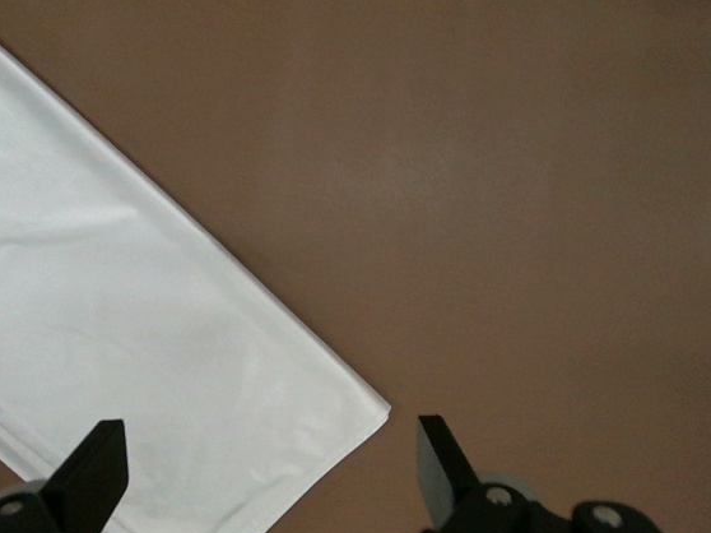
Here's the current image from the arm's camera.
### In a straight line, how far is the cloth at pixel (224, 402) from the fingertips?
345 mm.

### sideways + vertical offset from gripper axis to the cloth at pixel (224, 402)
Left 67 mm, then down 133 mm.

